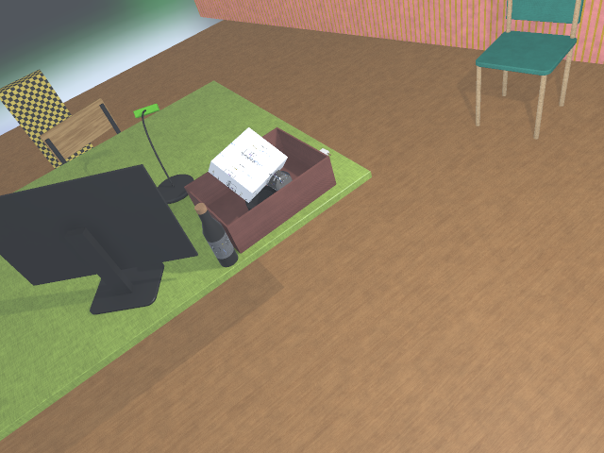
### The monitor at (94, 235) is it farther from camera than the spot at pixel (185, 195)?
No

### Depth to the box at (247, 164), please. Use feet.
It's roughly 4.7 ft from the lens.

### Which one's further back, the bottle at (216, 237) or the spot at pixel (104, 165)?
The spot at pixel (104, 165), it's more distant.

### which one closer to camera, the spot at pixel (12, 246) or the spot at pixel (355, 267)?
The spot at pixel (12, 246) is closest.

